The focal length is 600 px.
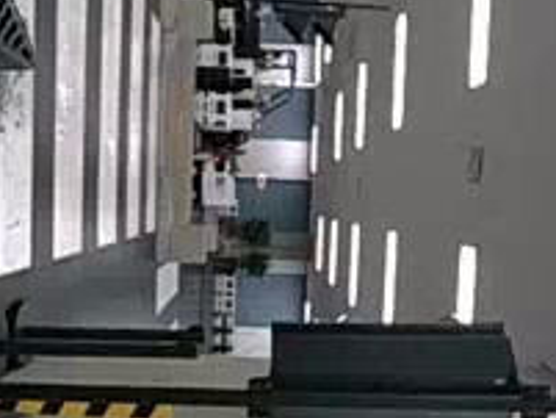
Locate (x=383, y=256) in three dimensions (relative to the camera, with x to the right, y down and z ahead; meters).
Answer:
(1.250, 0.572, 7.229)

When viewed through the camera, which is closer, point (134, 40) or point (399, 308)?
point (134, 40)

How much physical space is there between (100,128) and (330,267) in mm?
6500

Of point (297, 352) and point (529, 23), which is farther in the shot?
point (529, 23)

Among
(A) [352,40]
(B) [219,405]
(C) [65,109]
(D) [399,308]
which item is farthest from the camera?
(A) [352,40]

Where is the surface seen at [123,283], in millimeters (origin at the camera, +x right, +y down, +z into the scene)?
(-1336, 645, 5072)

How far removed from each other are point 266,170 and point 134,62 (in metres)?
6.41

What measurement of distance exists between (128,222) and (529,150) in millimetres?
3278

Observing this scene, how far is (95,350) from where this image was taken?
2.43 meters

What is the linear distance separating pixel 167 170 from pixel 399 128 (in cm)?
278.1

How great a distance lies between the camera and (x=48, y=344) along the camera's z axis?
2.41 m

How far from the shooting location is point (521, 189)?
12.276 ft

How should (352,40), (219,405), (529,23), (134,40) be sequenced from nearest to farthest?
(219,405), (529,23), (134,40), (352,40)

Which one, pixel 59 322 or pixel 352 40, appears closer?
pixel 59 322

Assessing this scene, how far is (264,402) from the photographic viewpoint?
1.64 m

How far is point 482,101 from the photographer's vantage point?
14.611 ft

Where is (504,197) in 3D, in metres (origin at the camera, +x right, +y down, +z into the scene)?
(1.475, -0.068, 3.977)

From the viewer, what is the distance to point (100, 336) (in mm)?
2510

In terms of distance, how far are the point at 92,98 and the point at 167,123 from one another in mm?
3309

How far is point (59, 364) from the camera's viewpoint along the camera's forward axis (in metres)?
2.76

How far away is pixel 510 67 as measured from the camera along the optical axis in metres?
4.02

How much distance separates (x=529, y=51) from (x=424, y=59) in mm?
2393

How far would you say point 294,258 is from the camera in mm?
11705
